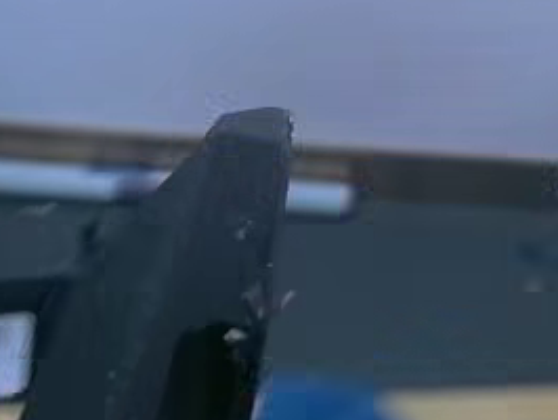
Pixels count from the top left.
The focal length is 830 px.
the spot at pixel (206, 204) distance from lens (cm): 7
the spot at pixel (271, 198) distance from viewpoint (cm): 8
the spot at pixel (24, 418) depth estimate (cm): 6
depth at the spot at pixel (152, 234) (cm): 7
